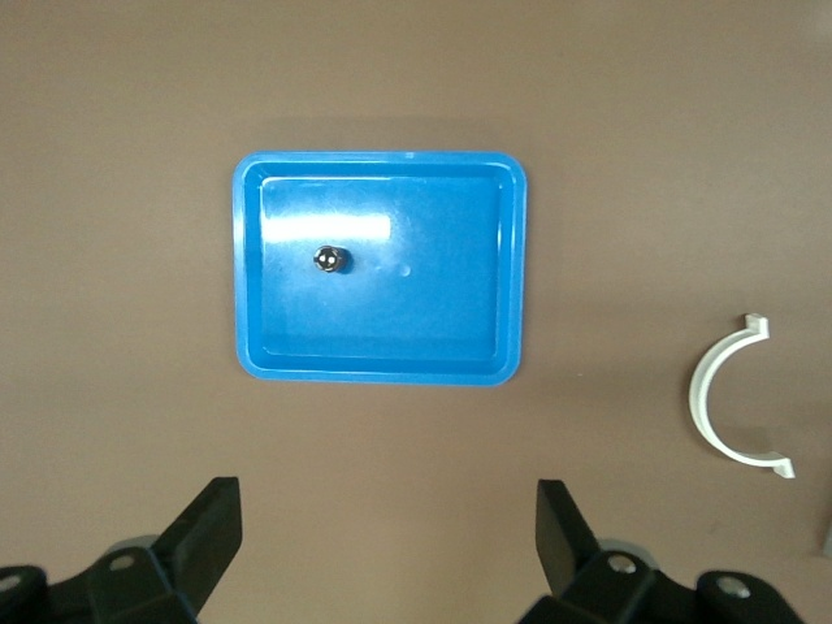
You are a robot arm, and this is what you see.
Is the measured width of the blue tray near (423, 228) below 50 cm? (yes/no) yes
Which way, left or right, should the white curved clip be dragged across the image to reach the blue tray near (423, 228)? left
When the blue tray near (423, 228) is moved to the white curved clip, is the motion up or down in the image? down
